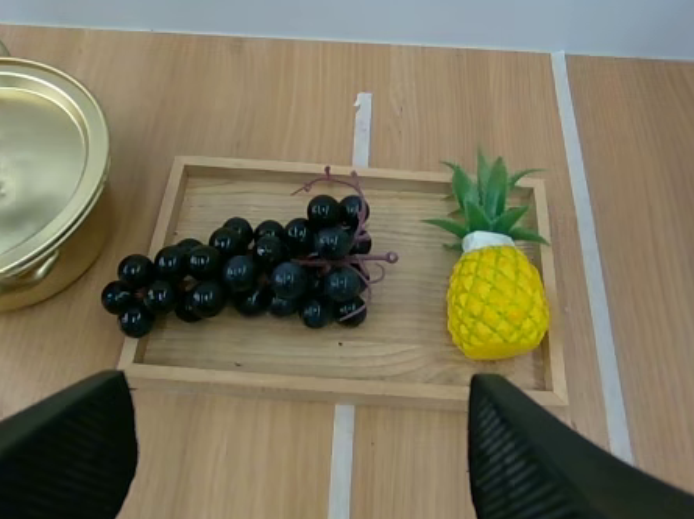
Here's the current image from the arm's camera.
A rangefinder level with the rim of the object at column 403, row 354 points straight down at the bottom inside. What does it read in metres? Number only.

0.016

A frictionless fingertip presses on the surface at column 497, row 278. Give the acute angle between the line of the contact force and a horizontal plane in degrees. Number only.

79

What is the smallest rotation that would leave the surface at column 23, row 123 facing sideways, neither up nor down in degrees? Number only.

78

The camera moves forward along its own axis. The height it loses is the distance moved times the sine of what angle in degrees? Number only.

63

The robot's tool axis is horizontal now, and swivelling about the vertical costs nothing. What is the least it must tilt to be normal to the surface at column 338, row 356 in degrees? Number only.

89

